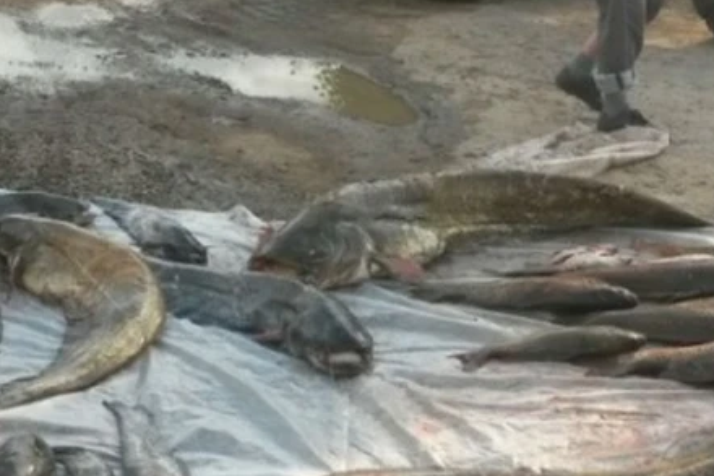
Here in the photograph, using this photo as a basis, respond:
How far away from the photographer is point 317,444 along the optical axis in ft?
14.6

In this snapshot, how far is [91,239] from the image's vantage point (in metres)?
5.42

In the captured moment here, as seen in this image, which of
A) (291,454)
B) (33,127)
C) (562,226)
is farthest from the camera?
(33,127)

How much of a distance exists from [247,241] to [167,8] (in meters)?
5.22

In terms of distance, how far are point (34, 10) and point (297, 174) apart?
4044mm

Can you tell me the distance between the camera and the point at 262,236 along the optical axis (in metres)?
5.93

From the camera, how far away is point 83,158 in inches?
277

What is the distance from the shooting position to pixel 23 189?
21.7 feet

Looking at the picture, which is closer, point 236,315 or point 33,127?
point 236,315

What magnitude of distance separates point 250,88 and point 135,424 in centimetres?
455

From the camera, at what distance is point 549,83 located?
30.2ft

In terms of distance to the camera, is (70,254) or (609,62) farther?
(609,62)

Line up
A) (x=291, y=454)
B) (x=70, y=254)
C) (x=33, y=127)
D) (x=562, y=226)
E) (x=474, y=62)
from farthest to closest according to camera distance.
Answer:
1. (x=474, y=62)
2. (x=33, y=127)
3. (x=562, y=226)
4. (x=70, y=254)
5. (x=291, y=454)

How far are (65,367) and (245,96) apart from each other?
406 cm

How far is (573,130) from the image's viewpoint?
25.6 feet

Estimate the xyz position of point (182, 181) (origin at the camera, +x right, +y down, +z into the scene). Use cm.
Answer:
(-84, -27, 686)

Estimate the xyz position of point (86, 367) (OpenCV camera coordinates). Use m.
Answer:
(-0.88, 0.42, 4.68)

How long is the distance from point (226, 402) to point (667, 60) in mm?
6049

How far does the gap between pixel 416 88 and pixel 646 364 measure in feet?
14.1

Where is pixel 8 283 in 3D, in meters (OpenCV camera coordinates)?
(-1.33, 0.17, 5.45)

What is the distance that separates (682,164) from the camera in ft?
25.0

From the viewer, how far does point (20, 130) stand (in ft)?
24.4
